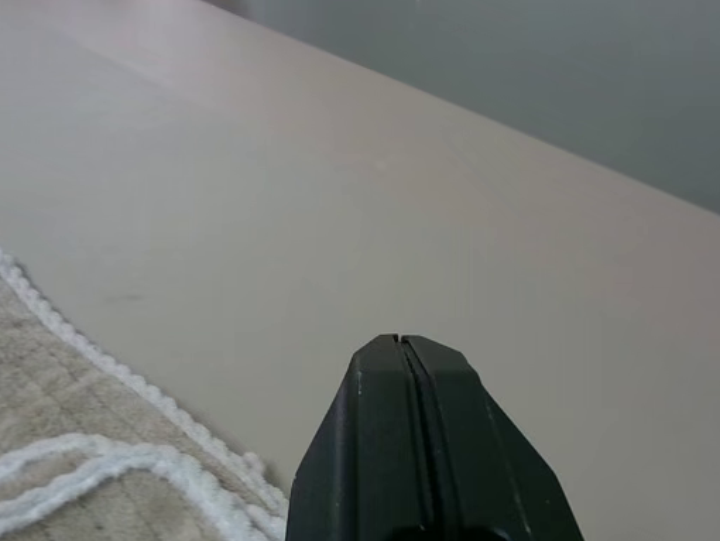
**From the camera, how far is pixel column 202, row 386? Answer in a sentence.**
Pixel column 202, row 386 appears at a camera distance of 0.230 meters.

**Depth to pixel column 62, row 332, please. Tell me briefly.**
The camera depth at pixel column 62, row 332 is 0.240 meters.

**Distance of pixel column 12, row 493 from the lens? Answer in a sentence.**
The range from the camera to pixel column 12, row 493 is 0.174 meters.

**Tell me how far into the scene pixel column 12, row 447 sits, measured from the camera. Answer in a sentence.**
In camera coordinates, pixel column 12, row 447 has a depth of 0.188 meters.

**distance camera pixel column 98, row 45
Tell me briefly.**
The camera depth at pixel column 98, row 45 is 0.542 meters.

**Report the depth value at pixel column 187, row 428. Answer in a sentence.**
The camera's distance to pixel column 187, row 428 comes out to 0.206 meters.

